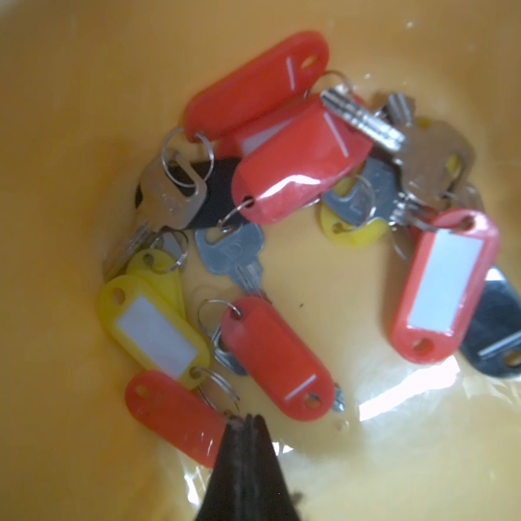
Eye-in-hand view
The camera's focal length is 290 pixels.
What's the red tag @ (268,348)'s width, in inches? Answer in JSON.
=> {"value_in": 0.8}
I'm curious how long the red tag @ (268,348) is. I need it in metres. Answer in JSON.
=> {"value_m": 0.044}
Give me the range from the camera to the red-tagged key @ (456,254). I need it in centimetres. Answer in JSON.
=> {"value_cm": 8.9}
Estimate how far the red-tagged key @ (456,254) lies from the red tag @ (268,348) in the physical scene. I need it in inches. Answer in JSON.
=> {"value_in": 2.6}
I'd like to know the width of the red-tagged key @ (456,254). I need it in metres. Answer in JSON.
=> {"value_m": 0.022}
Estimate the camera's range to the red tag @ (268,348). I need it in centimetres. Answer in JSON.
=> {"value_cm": 10.4}
